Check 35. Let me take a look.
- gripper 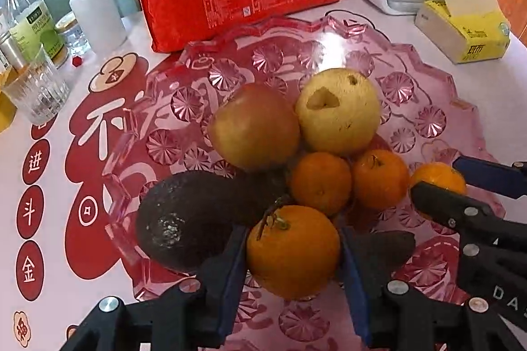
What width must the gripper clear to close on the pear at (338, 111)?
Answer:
~0.062 meters
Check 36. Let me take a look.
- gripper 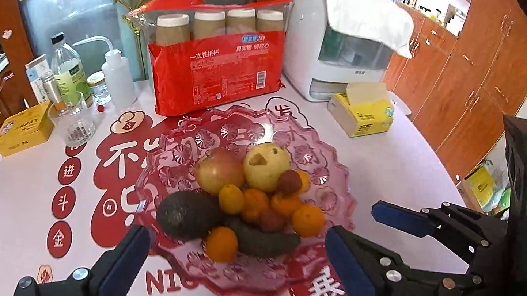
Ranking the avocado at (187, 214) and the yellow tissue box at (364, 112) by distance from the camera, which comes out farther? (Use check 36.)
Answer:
the yellow tissue box
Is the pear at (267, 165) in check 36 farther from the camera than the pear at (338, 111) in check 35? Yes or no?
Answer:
yes
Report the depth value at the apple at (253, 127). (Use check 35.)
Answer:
~0.178 meters
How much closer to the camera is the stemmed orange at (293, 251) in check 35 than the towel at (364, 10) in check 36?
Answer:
0.205 meters
